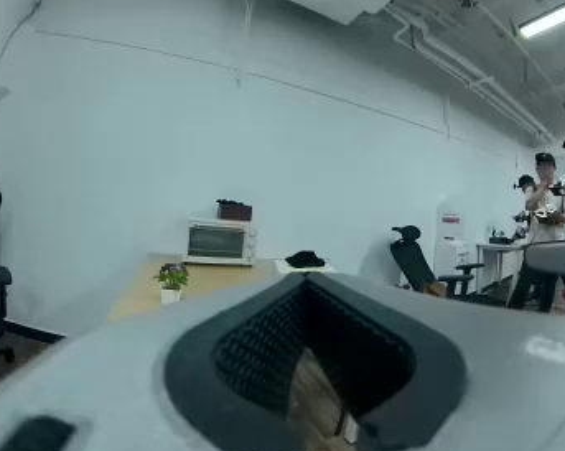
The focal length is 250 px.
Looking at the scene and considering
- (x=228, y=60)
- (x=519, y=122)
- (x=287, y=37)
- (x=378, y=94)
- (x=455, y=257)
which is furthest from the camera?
(x=519, y=122)

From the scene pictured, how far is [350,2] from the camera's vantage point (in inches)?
55.81

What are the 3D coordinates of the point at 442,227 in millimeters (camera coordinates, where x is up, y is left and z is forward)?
(-103, -1716, 2451)

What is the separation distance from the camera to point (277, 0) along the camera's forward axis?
5.290ft

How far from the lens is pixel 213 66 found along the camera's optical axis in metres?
1.532

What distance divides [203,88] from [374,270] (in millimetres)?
2073

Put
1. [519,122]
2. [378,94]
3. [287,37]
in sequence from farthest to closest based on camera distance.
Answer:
[519,122] → [378,94] → [287,37]

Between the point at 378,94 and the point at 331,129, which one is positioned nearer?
the point at 331,129

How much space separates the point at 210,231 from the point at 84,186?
0.871 m

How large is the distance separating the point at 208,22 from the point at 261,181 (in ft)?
4.371

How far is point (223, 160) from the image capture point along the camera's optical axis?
165.0cm

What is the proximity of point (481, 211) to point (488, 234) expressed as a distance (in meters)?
0.403

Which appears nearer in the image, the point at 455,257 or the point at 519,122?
the point at 455,257

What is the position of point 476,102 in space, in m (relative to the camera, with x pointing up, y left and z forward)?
(1.673, -2.946, 2.786)

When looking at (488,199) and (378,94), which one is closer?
(378,94)

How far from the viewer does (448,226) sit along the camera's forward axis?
2391mm

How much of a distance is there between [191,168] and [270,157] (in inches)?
22.37

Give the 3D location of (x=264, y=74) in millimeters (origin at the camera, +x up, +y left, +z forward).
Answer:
(1148, 156, 1672)

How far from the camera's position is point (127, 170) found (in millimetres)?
1443

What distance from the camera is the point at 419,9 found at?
1488 mm

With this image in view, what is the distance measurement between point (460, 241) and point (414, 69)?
2.006 m

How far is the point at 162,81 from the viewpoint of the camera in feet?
4.681

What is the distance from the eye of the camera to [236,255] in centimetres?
149.8
